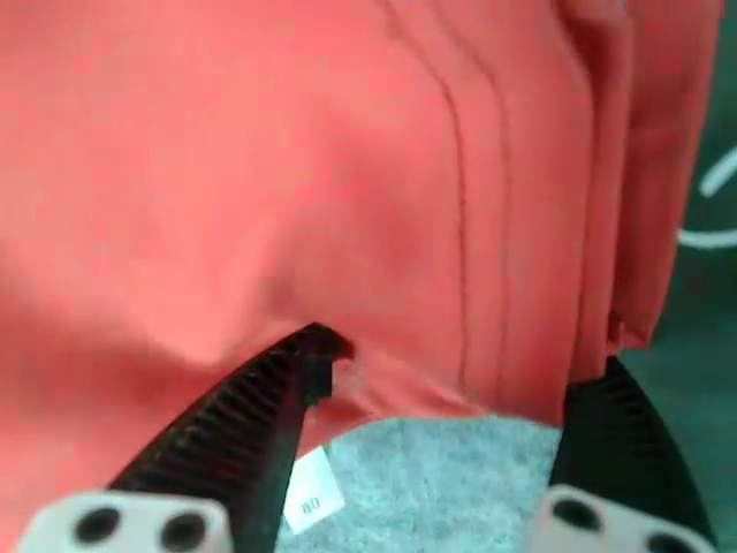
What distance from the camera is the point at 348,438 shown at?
15.2 cm

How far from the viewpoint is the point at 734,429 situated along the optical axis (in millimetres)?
122

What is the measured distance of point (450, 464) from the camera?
6.03 inches

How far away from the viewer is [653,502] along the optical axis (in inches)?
3.07

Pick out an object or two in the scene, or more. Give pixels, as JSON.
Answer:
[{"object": "red shirt", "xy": [289, 173]}, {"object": "dark green shirt", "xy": [708, 334]}]

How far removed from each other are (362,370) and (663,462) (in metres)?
0.07

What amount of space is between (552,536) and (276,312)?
3.39 inches

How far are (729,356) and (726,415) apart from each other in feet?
0.06

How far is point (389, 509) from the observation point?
0.17 m

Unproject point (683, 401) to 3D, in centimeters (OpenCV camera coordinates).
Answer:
(7.5, 3.1, 12.2)

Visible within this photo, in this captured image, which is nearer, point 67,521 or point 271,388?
point 67,521

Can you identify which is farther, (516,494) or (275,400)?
(516,494)

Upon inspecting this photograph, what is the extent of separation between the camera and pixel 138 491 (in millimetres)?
79

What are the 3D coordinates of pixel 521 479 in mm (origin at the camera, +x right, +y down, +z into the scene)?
(47, 61, 153)

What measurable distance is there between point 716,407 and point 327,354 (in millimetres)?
90

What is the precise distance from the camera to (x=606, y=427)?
3.66 inches

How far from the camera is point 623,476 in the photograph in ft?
0.27

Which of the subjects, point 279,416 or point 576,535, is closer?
point 576,535
